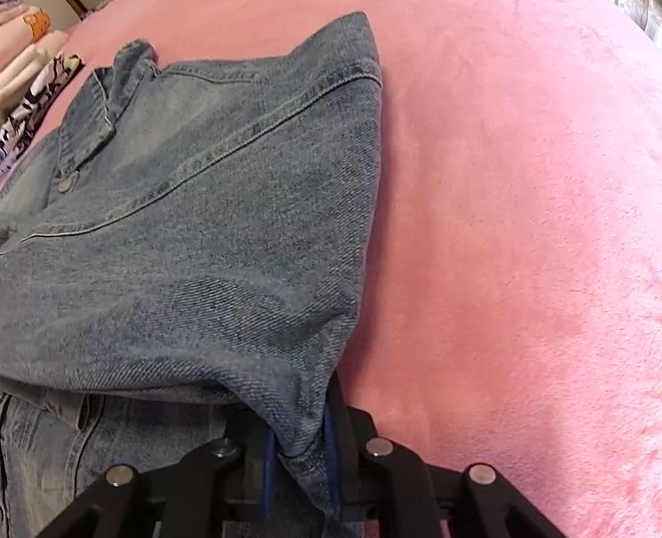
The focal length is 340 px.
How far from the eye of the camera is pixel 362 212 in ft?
0.424

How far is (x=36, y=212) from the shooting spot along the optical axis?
9.53 inches

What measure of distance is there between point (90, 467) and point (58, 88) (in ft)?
2.213

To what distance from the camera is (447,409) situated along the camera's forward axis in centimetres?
11.2

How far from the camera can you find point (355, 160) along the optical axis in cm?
13.4

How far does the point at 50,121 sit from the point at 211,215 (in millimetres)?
500

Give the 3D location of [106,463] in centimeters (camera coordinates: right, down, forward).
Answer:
(-10.9, 9.6, 12.0)

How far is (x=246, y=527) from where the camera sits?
0.099 metres

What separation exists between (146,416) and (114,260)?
8.9cm

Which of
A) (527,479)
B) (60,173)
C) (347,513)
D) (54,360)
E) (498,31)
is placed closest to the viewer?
(347,513)

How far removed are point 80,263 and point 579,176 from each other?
284mm

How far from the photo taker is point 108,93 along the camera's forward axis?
0.286 m

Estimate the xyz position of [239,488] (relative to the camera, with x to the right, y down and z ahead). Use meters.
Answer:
(-0.020, 0.051, 0.065)

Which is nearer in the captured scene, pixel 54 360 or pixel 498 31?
pixel 54 360

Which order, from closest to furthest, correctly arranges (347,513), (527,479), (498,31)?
1. (347,513)
2. (527,479)
3. (498,31)

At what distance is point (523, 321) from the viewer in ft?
0.384

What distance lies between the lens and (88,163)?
0.822 ft

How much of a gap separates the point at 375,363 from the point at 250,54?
261 millimetres

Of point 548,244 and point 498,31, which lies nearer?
point 548,244

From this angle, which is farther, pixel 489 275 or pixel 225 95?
pixel 225 95

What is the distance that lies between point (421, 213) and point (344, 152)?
4.2 centimetres

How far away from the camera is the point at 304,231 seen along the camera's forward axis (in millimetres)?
135

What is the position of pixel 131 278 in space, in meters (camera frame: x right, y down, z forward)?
(-0.099, 0.003, 0.149)
